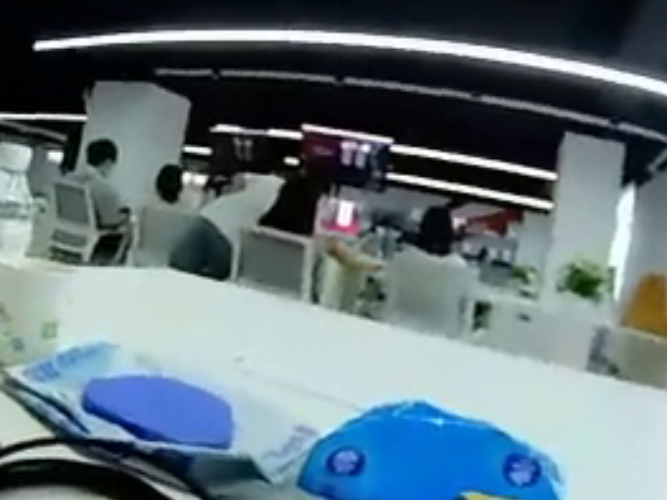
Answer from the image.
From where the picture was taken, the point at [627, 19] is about three hundred thirty-six centimetres away.
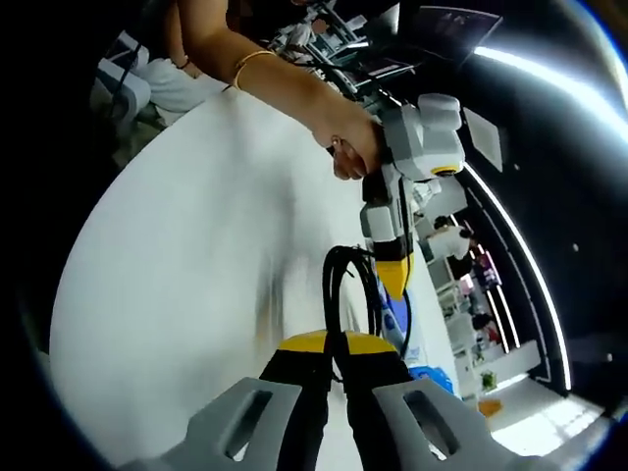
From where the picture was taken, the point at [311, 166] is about thirty-three centimetres away.
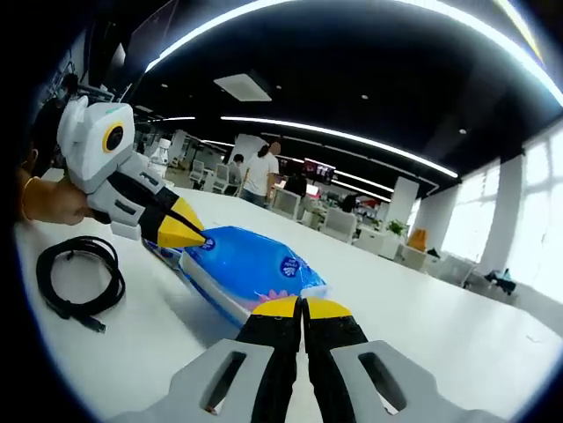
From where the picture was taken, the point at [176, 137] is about four hundred fifty-eight centimetres away.
